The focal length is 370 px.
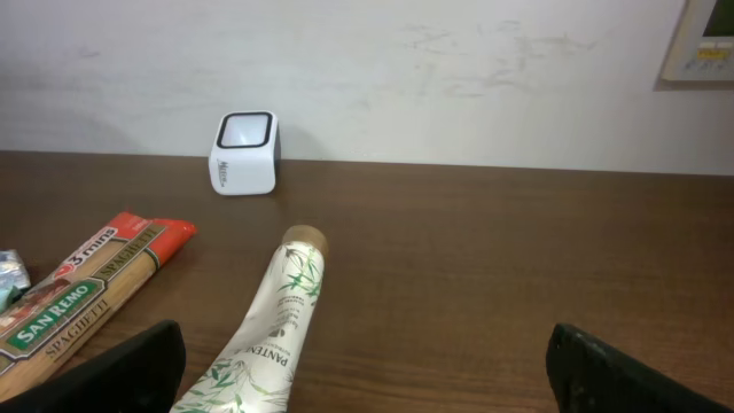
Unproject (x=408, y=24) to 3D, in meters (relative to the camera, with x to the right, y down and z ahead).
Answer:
(0.063, -0.252, 0.518)

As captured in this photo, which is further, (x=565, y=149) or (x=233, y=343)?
(x=565, y=149)

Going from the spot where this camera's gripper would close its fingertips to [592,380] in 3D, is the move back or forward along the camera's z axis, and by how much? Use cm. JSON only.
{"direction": "back", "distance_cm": 1.8}

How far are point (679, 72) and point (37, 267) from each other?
824 mm

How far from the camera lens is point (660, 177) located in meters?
0.569

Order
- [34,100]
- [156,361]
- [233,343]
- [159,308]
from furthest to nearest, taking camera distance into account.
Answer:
1. [34,100]
2. [159,308]
3. [233,343]
4. [156,361]

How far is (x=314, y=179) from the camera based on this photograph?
573 mm

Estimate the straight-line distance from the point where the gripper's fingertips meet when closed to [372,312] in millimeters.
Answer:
243

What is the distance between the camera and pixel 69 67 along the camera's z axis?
61.1cm

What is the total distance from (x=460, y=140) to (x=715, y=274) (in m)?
0.344

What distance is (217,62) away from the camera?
22.72 inches

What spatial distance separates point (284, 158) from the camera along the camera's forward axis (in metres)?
0.645

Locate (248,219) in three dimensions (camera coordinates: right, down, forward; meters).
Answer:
(-0.147, 0.019, 0.473)

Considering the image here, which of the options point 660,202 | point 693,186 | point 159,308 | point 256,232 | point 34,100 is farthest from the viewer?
point 34,100

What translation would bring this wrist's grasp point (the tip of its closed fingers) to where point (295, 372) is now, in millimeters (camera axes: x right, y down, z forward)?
(-51, 90, 182)

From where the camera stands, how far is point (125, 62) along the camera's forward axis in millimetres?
594

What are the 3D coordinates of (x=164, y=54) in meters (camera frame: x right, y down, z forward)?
(-0.313, -0.237, 0.580)

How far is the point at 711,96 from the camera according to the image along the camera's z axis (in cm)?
51.8

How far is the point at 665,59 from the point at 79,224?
803 mm

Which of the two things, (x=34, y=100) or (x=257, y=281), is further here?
(x=34, y=100)

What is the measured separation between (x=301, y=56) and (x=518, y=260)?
417 millimetres

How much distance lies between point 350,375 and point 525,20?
0.493 meters

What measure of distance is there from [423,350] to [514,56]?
429 mm

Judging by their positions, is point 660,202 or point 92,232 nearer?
point 92,232

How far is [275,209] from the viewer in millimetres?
493

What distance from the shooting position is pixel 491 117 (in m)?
0.569

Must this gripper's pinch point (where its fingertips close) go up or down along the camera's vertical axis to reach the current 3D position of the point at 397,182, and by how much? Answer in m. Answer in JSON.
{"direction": "up", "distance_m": 0.068}
